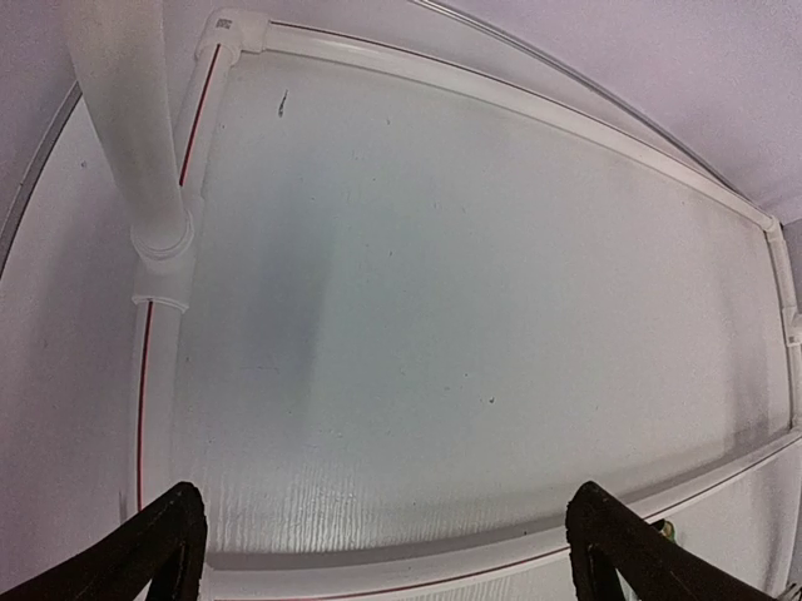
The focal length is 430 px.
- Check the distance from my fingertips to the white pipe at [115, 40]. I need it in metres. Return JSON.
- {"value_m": 0.131}
